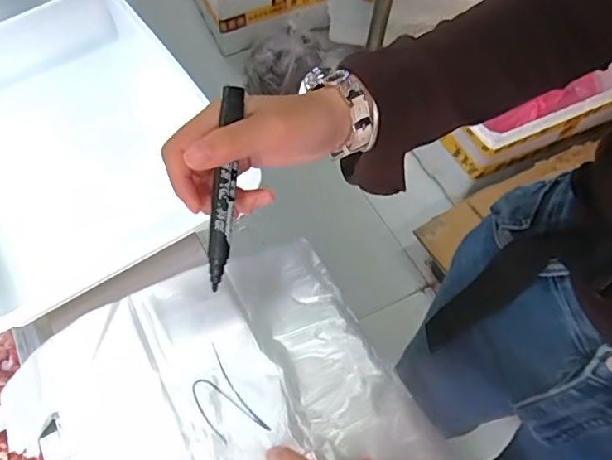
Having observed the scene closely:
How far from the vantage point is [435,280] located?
4.816 feet

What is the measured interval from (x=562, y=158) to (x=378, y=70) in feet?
4.122

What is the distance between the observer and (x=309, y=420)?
43.8cm

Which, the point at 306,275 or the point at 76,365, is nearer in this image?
the point at 76,365

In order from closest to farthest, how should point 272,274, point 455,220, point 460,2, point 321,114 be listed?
point 321,114 < point 272,274 < point 455,220 < point 460,2

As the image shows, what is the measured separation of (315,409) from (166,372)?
0.428 ft

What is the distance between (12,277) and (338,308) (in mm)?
321

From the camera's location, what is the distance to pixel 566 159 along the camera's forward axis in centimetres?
144.5

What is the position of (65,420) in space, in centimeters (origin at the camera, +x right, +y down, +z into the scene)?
(-20.8, 16.5, 42.7)

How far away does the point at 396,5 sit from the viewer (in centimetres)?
162.4

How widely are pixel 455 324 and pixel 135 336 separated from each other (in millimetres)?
296

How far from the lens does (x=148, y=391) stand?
43.1cm

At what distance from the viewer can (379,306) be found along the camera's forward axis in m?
1.510

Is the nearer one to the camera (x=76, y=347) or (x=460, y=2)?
(x=76, y=347)

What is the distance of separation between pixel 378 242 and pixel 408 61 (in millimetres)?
1179

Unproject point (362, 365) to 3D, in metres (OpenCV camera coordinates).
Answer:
(0.048, 0.118, 0.465)

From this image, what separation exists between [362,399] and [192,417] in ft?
0.470

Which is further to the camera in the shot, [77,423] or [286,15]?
[286,15]

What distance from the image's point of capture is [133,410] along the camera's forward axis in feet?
1.393

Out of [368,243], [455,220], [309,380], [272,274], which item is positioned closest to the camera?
[309,380]

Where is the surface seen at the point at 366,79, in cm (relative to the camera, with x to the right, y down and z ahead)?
(3.9, -9.9, 34.9)

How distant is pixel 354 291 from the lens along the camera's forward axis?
150.7 cm

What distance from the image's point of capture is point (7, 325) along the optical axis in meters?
0.417
